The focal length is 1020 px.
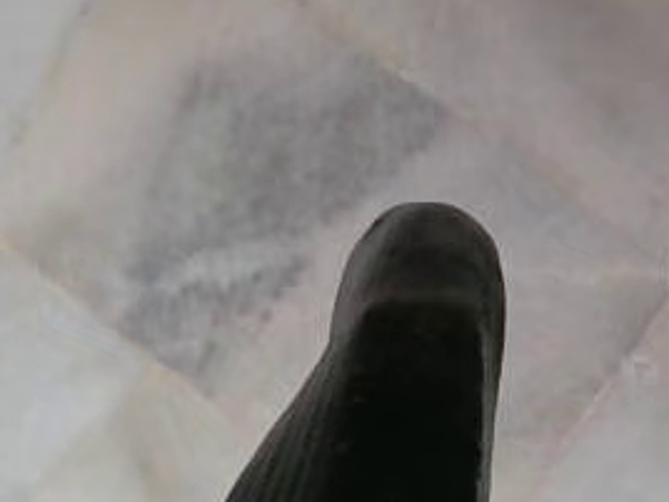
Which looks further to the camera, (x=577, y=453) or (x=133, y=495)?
(x=133, y=495)

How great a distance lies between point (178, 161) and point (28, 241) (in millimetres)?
120

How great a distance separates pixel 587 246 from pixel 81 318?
13.60 inches

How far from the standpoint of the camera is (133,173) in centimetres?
71.6

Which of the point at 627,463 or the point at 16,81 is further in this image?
the point at 16,81

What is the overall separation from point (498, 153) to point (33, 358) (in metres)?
0.347

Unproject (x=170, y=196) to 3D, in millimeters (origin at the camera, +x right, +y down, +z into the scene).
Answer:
(-106, -37, 709)

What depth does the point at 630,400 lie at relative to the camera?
623mm

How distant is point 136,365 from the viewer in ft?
2.368

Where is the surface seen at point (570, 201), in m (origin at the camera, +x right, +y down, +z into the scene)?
(0.148, -0.031, 0.628)

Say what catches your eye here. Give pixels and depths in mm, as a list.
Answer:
- tiled floor [93, 6]: 718 mm

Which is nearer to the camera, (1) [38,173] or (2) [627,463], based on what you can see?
(2) [627,463]

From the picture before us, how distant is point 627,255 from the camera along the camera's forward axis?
0.620 meters

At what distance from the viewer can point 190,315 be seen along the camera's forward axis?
0.709 meters

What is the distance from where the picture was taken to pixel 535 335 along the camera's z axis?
639 mm

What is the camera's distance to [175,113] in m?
0.704

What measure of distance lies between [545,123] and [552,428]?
193 mm

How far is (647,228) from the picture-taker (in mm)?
615
